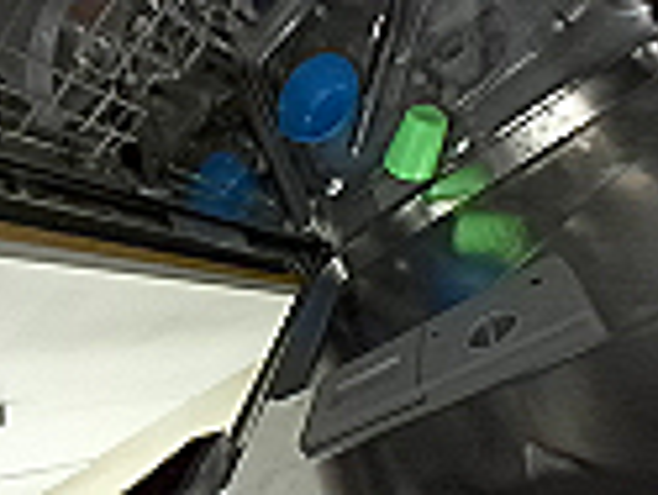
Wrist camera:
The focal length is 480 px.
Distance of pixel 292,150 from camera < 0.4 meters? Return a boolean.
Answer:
False
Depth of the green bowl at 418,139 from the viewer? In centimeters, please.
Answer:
60.6 centimeters.
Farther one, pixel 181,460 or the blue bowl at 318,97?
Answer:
The blue bowl at 318,97.
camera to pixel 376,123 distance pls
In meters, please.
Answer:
0.815 meters.
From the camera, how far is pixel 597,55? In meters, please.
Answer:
0.634 meters.
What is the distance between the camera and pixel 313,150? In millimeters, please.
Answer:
864 millimeters.
